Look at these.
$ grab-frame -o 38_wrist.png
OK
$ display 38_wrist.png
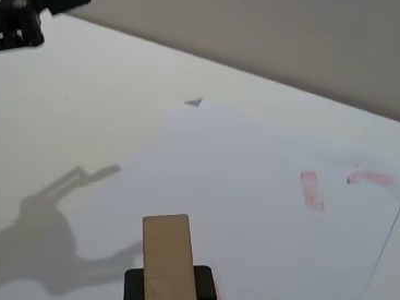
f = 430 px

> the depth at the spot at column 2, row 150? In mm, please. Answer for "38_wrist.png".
378
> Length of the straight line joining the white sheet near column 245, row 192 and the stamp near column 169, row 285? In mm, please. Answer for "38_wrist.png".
191
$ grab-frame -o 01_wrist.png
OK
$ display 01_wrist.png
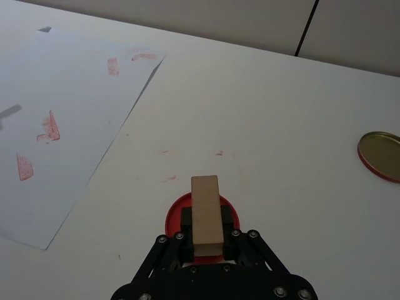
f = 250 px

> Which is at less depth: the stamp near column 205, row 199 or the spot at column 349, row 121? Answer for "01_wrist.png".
stamp near column 205, row 199
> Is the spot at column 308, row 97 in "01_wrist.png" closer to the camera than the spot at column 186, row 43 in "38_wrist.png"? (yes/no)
Yes.
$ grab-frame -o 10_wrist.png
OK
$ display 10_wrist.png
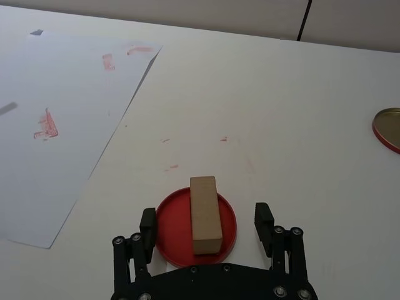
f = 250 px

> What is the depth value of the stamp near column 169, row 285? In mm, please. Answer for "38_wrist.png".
153
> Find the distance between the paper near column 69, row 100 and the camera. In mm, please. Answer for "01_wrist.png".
304
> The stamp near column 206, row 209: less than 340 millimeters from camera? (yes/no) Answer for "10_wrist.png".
Yes.
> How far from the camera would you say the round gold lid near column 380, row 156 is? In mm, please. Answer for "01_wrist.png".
268
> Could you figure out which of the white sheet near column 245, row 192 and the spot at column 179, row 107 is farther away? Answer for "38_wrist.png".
spot at column 179, row 107
